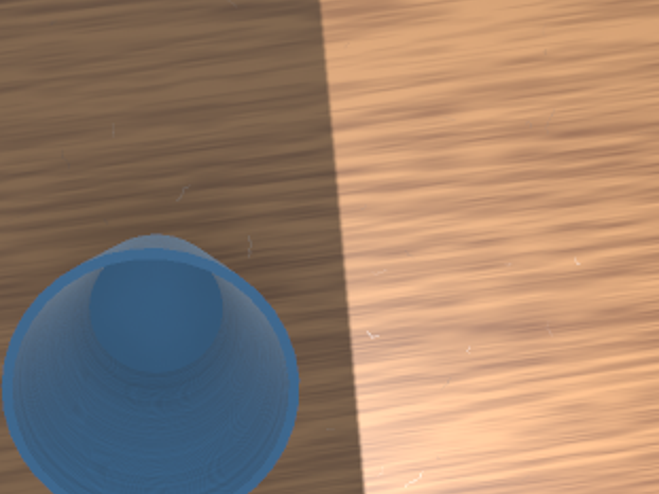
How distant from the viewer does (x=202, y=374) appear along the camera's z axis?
0.981 feet

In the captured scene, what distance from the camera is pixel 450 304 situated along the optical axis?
33.4cm

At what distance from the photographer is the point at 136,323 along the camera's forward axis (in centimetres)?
30.5

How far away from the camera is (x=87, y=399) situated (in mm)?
265

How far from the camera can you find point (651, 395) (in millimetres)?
359

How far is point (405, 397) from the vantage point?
0.338 meters

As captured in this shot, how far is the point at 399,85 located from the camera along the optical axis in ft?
1.027
